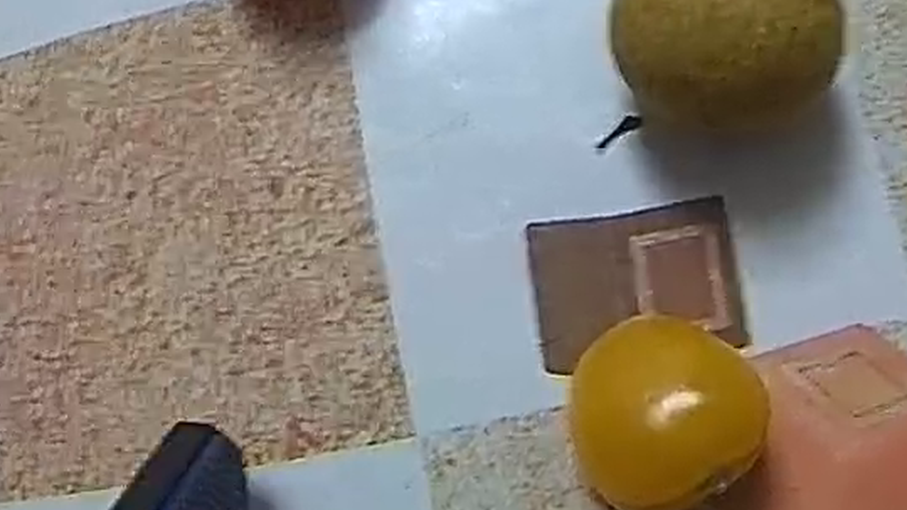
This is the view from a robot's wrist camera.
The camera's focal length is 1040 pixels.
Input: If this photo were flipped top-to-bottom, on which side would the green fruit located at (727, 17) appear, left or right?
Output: right
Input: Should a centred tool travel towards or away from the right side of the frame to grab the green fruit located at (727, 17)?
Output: towards
